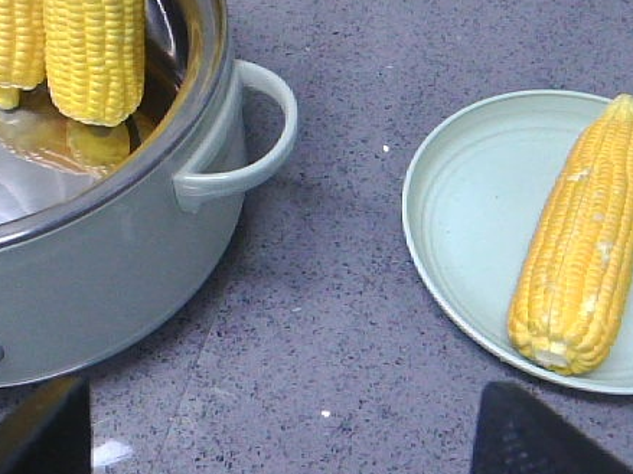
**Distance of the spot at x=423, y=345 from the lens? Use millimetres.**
approx. 384 mm

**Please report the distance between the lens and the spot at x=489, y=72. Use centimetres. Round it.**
approx. 50 cm

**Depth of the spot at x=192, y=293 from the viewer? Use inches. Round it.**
approx. 14 in

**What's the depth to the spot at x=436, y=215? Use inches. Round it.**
approx. 17 in

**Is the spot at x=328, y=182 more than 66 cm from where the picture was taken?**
no

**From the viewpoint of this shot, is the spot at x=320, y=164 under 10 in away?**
no

